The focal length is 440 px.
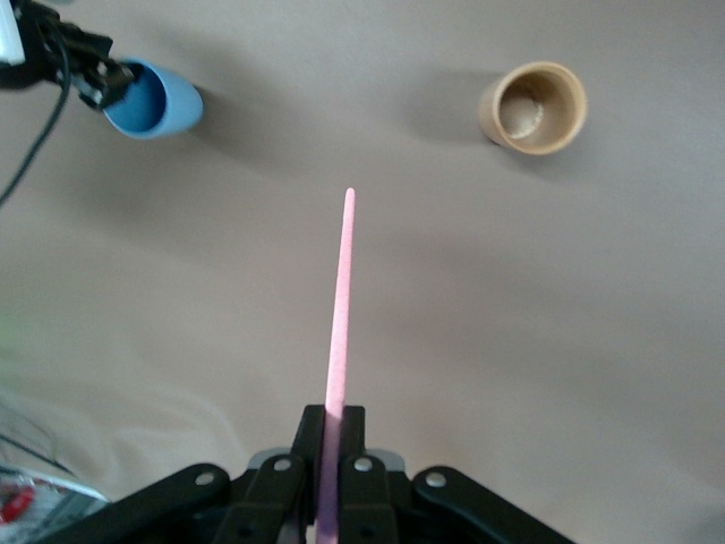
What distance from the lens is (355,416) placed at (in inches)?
5.88

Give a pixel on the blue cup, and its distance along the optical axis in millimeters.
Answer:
[156, 102], 542 millimeters

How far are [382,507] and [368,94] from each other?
1.658 feet

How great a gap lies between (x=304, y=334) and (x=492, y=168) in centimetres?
34.9

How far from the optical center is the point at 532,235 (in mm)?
561

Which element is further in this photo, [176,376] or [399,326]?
[176,376]

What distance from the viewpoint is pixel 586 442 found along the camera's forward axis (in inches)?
25.97

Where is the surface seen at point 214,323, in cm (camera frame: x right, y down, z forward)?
(-22.7, 7.5, 66.0)

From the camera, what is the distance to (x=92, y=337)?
2.282ft

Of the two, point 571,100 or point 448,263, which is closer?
point 571,100

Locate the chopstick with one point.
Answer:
(341, 307)

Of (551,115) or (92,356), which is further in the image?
(92,356)

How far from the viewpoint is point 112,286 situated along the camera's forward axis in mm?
658

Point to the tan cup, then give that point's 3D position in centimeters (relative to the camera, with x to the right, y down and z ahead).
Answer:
(532, 104), at (19.2, -19.4, 50.0)

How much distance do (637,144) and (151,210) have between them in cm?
62.8

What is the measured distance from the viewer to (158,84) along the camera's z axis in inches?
20.50

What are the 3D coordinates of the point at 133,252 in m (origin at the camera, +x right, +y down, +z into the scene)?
(-0.338, -0.032, 0.634)

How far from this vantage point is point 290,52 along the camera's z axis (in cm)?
51.8

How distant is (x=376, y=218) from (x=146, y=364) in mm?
446

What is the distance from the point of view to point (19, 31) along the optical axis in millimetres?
348
